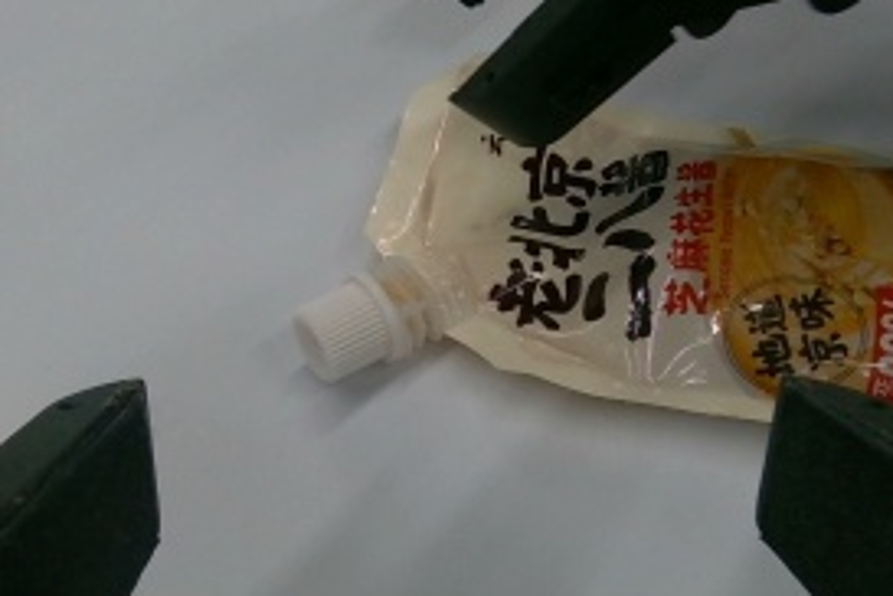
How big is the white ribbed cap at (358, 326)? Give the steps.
Actual span ≈ 2.1 cm
Edges: (306, 353), (394, 309)
Span in pixels = √((394 - 306)² + (353 - 309)²) = 98 px
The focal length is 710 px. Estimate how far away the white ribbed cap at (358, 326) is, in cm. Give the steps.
Distance = focal length · actual span / span in pixels = 710 · 2.1 / 98 = 15.2 cm
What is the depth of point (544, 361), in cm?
14.8
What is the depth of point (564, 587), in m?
0.129
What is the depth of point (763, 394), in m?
0.139
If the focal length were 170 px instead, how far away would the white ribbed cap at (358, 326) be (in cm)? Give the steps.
Distance = focal length · actual span / span in pixels = 170 · 2.1 / 98 = 3.6 cm
